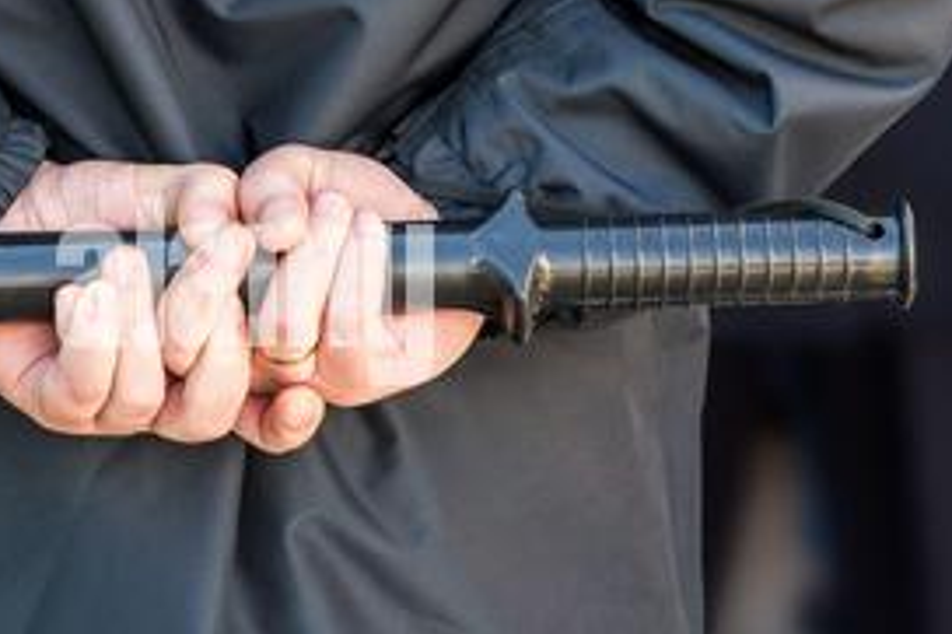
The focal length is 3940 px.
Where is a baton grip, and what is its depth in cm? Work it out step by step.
Position in the image: (733, 260)
Endpoints: (544, 267), (915, 253)
Span in the image = √((915 − 544)² + (267 − 253)²) = 371 px
Real span ≈ 14.3 cm
Distance from the camera = focal length × real span ÷ span in the image = 3940 × 14.3 ÷ 371 = 151.9 cm
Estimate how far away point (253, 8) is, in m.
1.570
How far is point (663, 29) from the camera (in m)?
1.572
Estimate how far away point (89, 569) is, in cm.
157.5
